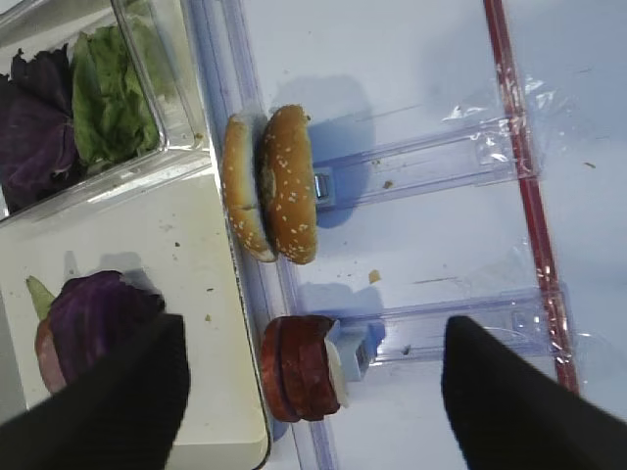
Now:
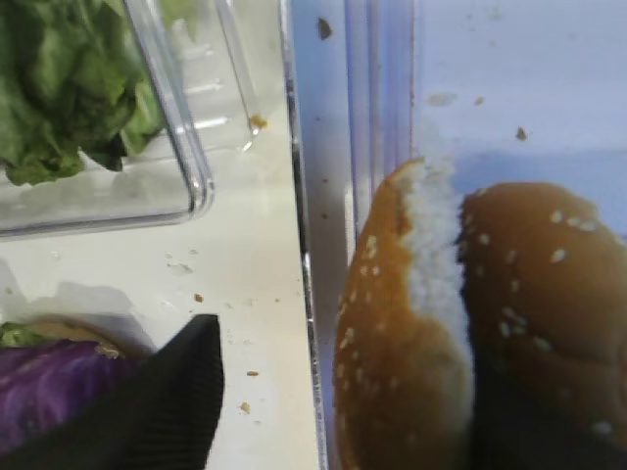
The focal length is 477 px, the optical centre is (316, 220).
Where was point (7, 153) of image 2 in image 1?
[86, 156]
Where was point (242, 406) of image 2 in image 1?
[205, 318]
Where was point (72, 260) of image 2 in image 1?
[109, 239]
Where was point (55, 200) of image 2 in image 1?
[102, 203]
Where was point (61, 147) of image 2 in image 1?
[109, 152]
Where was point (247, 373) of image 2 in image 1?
[207, 290]
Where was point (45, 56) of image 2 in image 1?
[105, 114]
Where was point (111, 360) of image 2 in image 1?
[128, 286]
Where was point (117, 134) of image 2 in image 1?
[134, 151]
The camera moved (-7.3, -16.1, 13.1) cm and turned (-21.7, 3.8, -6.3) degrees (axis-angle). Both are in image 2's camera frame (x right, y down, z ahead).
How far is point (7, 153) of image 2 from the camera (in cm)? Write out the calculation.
Same point in image 1: (86, 156)
Lens distortion: small
Corrected for the turn = (86, 156) rotated by (21.7, -3.8, 6.3) degrees = (27, -89)
Shift in y = -89 − 153 = -242 px
Pixels from centre = -89 − 220 = -309 px
Depth = (focal length × move down − pixels from centre × move ahead) / shift = (477 × (-16.1) − (-309) × 13.1) / (-242) = (-7679.7 − (-4047.9)) / (-242) = -3631.8 / (-242) = 15.0 cm
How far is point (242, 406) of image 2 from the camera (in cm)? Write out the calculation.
Same point in image 1: (205, 318)
Lens distortion: small
Corrected for the turn = (205, 318) rotated by (21.7, -3.8, 6.3) degrees = (171, 121)
Shift in y = 121 − 406 = -285 px
Pixels from centre = 121 − 220 = -99 px
Depth = (focal length × move down − pixels from centre × move ahead) / shift = (477 × (-16.1) − (-99) × 13.1) / (-285) = (-7679.7 − (-1296.9)) / (-285) = -6382.8 / (-285) = 22.4 cm
